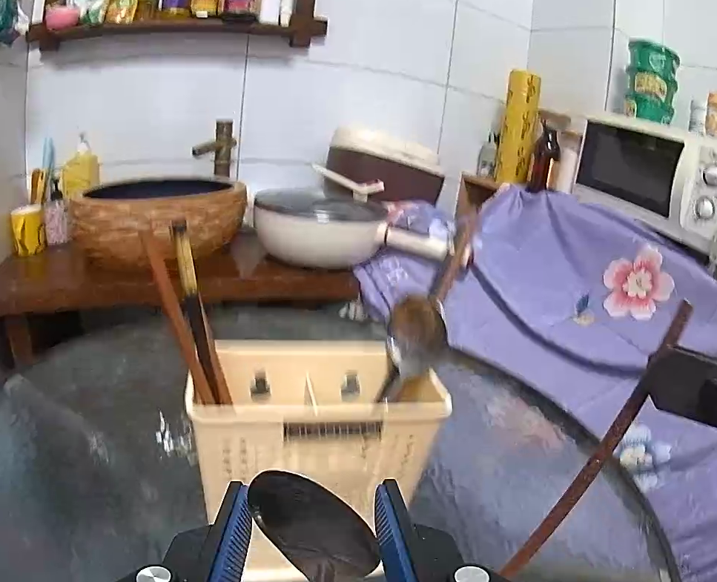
- further back: point [316, 127] or point [430, 471]: point [316, 127]
- far object point [388, 382] vs point [107, 74]: point [107, 74]
- closer to viewer point [612, 336] vs point [171, 167]: point [612, 336]
- point [159, 161] distance from lens (m): 1.107
- measured distance point [159, 161] to point [388, 382] (m): 1.062
- line length point [612, 336] to point [430, 471] (m): 0.575
